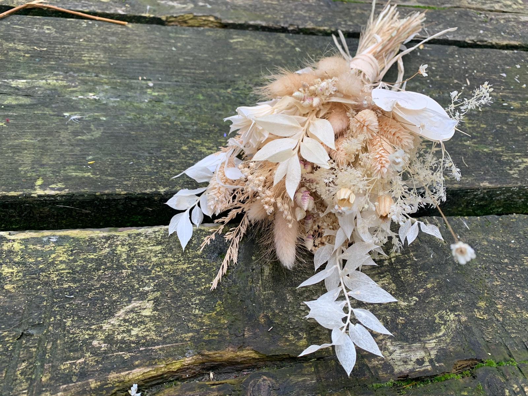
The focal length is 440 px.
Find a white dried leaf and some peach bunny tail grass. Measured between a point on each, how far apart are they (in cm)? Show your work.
White dried leaf: pixel (416, 113), depth ≈ 34.0 cm
Peach bunny tail grass: pixel (285, 83), depth ≈ 36.4 cm
Difference across the image ≈ 10.4 cm
Depth difference = 36.4 - 34.0 = 2.4 cm
Distance = √(difference across the image² + depth difference²) = √(10.4² + 2.4²) = 10.7 cm
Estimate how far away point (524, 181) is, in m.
0.439
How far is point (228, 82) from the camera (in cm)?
49.7
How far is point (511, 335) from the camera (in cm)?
34.5
